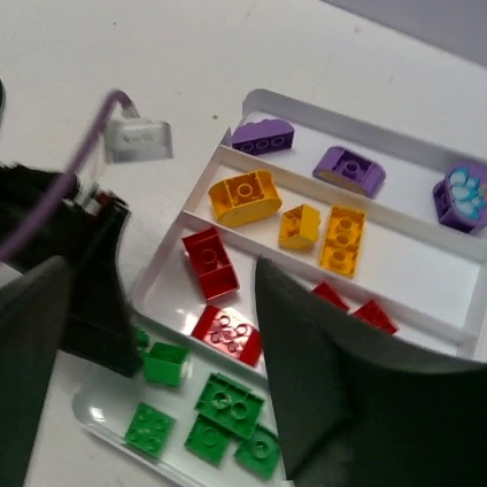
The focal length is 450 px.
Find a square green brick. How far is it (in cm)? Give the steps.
Pixel: (209, 440)
Edge pixels: (190, 430), (225, 450)
Span in the image = sqrt((225 - 190)^2 + (450 - 430)^2) = 40 px
True span ≈ 3.1 cm
Depth = focal length * true span / span in the image = 450 * 3.1 / 40 = 34.9 cm
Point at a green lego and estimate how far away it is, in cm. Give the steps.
Pixel: (151, 426)
Edge pixels: (131, 422), (167, 438)
Span in the image = sqrt((167 - 131)^2 + (438 - 422)^2) = 39 px
True span ≈ 3.1 cm
Depth = focal length * true span / span in the image = 450 * 3.1 / 39 = 35.8 cm
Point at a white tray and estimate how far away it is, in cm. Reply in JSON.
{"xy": [428, 273], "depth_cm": 40.0}
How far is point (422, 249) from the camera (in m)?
0.409
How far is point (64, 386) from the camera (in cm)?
40.2
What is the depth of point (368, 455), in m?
0.065
